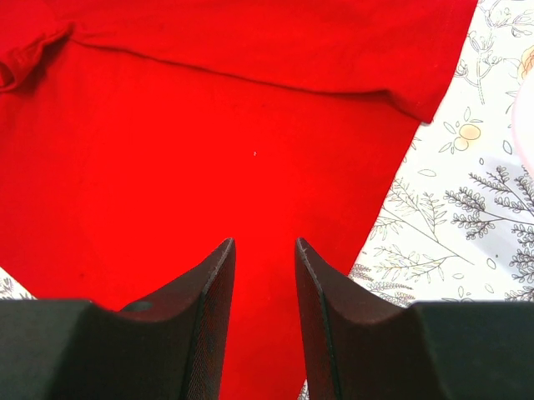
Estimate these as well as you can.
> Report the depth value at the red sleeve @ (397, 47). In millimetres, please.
Roughly 236 millimetres from the viewpoint.
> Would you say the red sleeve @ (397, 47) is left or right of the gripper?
For the red sleeve @ (397, 47), it's right.
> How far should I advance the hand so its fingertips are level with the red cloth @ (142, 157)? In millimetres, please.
139 millimetres forward.
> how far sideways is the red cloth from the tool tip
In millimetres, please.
Should be 112 millimetres left.
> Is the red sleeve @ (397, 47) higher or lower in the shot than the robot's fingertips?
In the shot, the red sleeve @ (397, 47) appears higher than the robot's fingertips.
